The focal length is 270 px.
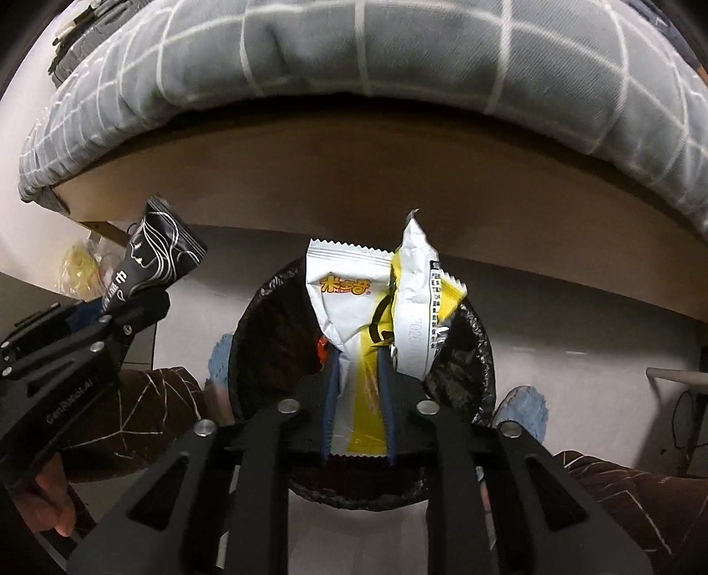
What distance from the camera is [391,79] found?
79 mm

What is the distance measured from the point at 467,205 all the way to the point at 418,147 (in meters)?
0.065

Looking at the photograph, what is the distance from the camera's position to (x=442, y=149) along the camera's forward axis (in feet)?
0.437

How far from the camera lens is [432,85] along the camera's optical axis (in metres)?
0.077

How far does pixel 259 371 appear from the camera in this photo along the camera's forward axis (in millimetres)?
310

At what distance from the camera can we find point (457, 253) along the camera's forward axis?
0.263 meters

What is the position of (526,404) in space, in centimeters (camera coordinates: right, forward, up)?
(31.3, 41.2, -21.8)

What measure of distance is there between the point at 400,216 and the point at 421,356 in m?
0.145

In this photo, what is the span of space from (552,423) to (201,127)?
2.299ft

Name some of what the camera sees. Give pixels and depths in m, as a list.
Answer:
- bin (265, 336): 0.313 m
- black packet (155, 247): 0.122 m

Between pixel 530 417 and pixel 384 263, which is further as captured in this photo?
pixel 530 417

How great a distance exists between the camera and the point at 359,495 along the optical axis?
22.8cm

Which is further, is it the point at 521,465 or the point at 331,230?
the point at 331,230

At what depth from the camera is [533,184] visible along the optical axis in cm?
13.5

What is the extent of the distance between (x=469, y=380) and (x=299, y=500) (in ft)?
1.551

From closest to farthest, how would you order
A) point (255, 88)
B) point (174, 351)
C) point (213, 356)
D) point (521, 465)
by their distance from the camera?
point (521, 465)
point (255, 88)
point (213, 356)
point (174, 351)

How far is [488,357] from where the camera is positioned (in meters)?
0.239

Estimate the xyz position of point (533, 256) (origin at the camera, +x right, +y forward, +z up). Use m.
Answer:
(0.167, 0.224, 0.031)
